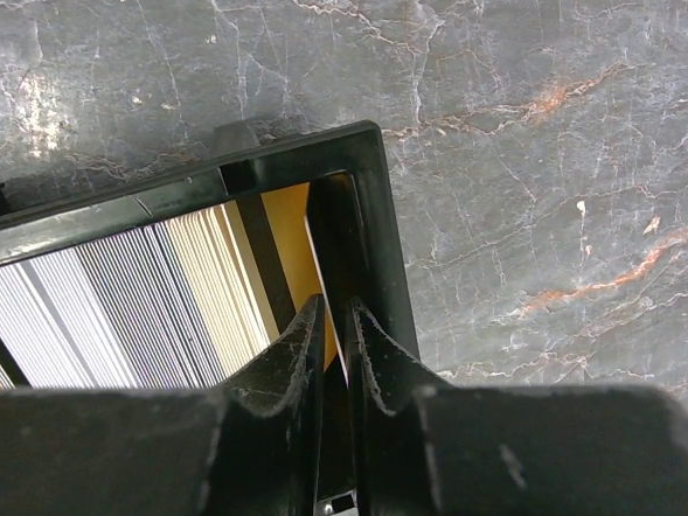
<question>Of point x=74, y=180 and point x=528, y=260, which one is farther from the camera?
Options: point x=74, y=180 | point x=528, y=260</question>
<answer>point x=528, y=260</answer>
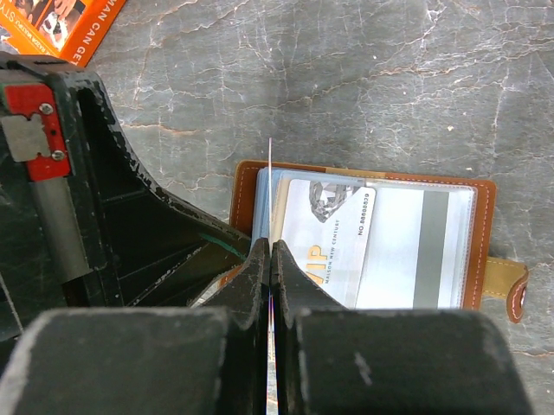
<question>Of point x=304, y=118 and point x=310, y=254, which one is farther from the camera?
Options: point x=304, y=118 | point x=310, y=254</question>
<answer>point x=304, y=118</answer>
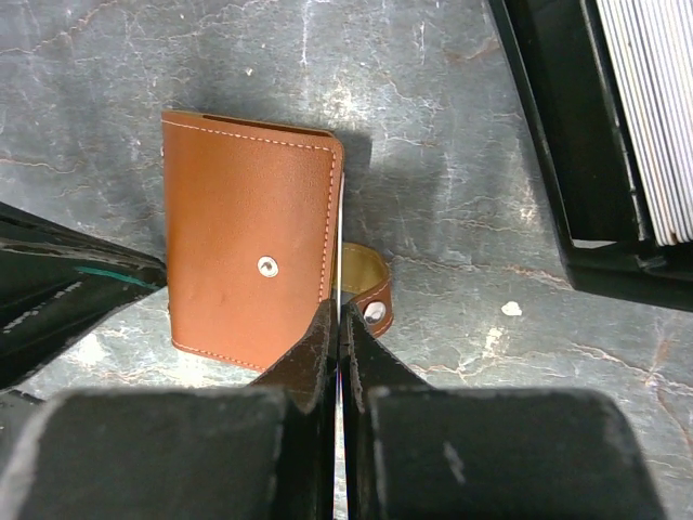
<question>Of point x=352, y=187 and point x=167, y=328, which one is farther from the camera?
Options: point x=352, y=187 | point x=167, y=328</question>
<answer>point x=167, y=328</answer>
